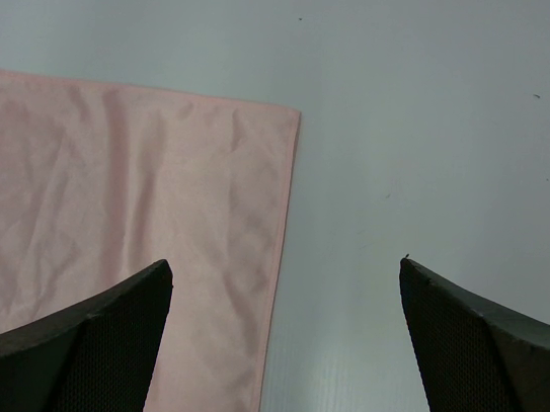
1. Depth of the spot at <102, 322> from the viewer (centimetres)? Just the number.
9.5
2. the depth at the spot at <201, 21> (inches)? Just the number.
16.8
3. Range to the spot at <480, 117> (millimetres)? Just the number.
388
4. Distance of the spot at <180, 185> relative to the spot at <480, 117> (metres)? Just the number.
0.303
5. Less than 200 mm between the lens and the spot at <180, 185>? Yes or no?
no
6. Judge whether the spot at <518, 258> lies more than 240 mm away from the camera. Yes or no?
yes
